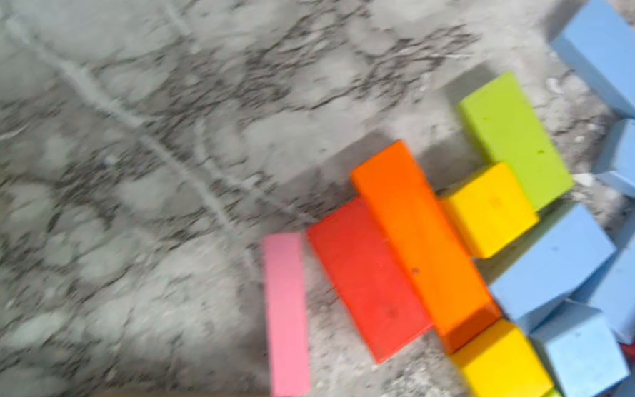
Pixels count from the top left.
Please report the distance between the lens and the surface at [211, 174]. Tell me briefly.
Approximately 219 mm.
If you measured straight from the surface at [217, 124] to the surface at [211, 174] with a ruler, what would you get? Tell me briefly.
Close to 21 mm.
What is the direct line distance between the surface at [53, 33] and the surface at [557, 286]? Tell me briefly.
Roughly 245 mm.
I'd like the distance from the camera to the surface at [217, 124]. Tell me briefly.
Roughly 220 mm.
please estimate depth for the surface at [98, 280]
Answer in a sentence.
The camera is 215 mm from the surface at [98, 280].
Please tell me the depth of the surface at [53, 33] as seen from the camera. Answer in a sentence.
It's roughly 219 mm from the lens.
